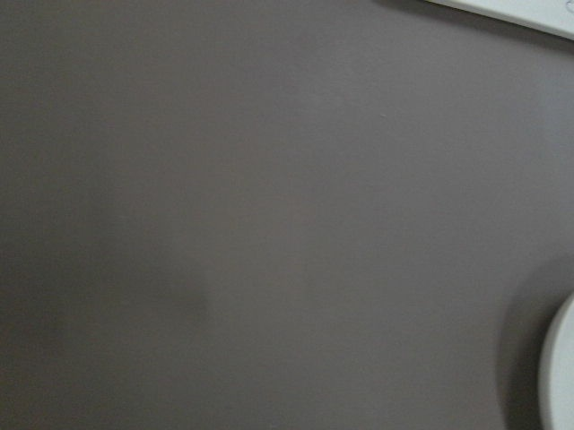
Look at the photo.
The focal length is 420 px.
In camera coordinates, the point at (79, 207) has a depth of 24.8 cm.
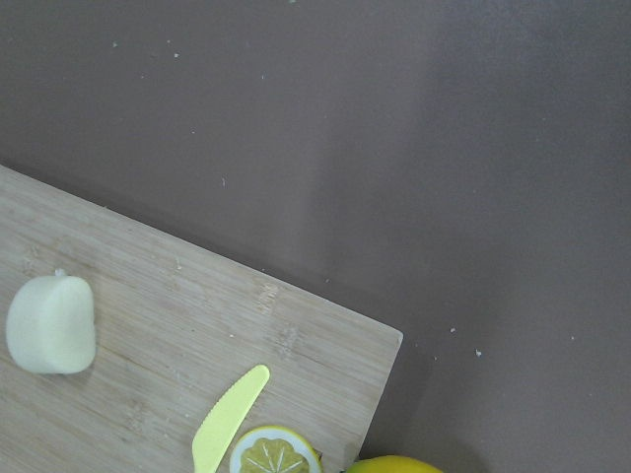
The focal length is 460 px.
In camera coordinates, the point at (406, 337) has a depth of 28.0 cm.
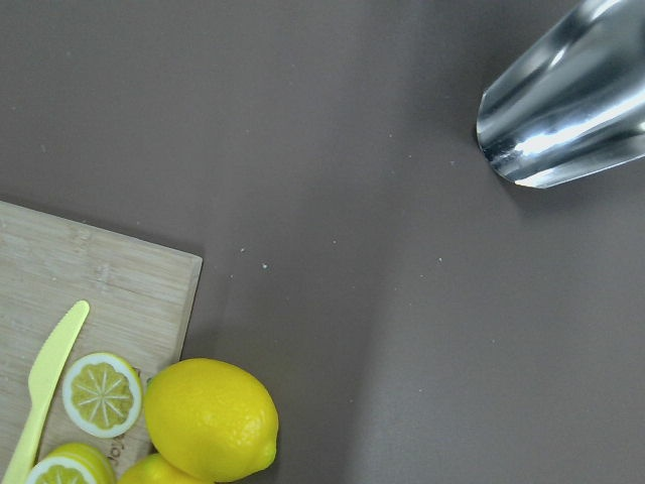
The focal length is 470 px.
In camera coordinates, the point at (364, 86) has a depth of 31.5 cm.
